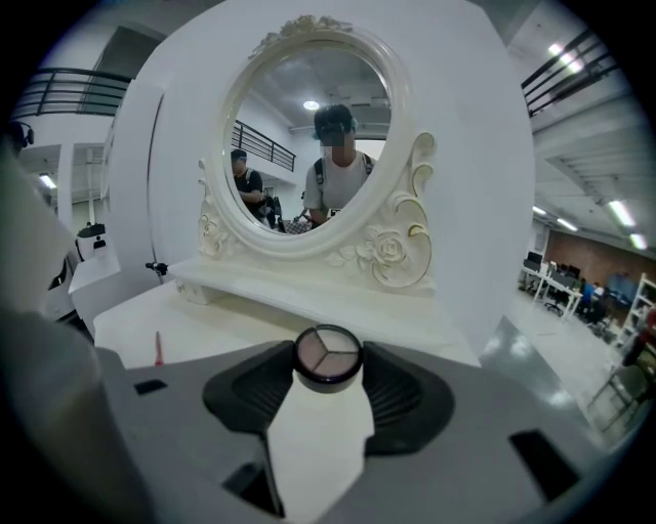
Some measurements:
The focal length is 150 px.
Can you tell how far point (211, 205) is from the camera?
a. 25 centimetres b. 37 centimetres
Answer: b
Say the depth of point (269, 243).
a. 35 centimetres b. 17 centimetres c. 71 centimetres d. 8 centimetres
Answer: a
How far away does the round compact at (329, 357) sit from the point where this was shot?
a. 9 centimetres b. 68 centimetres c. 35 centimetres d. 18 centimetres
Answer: a
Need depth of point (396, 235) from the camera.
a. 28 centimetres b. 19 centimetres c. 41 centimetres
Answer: a
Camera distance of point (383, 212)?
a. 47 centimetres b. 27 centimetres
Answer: b
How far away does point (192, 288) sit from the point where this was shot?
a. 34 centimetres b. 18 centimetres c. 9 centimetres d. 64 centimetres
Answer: a
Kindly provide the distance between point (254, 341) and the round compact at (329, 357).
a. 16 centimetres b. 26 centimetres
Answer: b
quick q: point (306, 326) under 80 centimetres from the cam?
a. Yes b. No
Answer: a
